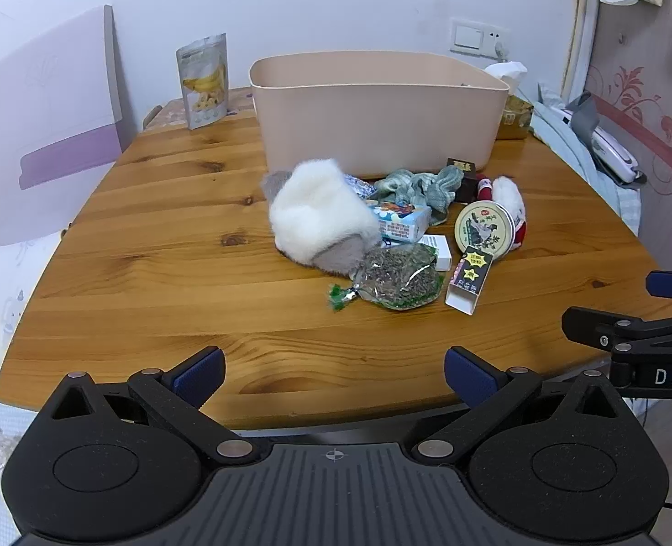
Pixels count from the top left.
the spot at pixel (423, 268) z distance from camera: 236 millimetres
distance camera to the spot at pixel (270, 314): 250 millimetres
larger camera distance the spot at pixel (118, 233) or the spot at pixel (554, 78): the spot at pixel (554, 78)
